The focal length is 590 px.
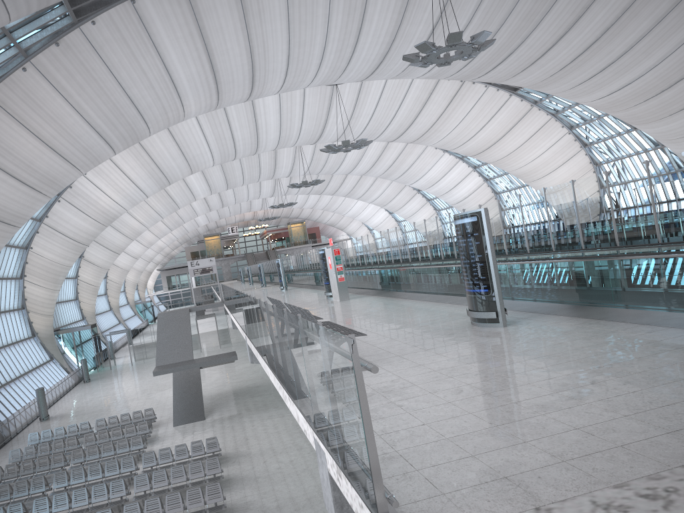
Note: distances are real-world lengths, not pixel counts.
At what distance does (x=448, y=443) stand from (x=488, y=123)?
1964 inches

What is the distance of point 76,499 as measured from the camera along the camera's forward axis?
705 inches

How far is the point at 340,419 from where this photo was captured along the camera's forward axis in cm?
399

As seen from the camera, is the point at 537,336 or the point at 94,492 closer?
the point at 537,336

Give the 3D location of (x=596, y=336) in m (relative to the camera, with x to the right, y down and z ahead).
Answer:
(3.16, 1.00, 7.36)

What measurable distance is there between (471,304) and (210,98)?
25458 mm

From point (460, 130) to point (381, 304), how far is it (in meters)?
39.2

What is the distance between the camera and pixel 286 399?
743 centimetres

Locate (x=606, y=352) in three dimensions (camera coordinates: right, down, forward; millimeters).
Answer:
(2894, 1048, 6473)

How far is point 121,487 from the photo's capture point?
61.1 feet

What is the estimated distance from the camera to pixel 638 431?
13.3 ft

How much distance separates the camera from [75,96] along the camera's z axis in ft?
85.0

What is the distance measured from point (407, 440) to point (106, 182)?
43.4 metres

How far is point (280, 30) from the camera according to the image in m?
28.1

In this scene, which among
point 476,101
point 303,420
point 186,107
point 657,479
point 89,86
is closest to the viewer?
point 657,479

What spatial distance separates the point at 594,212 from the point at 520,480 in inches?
324

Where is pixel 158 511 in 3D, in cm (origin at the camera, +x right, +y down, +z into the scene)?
(-488, 678, 1575)

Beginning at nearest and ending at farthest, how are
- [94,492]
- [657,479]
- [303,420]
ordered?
1. [657,479]
2. [303,420]
3. [94,492]

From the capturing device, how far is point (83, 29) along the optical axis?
23739mm

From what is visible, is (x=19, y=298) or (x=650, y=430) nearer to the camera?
(x=650, y=430)

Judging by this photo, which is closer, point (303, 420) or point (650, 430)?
point (650, 430)

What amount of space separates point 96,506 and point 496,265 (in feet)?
47.5

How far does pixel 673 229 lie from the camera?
9.00 m
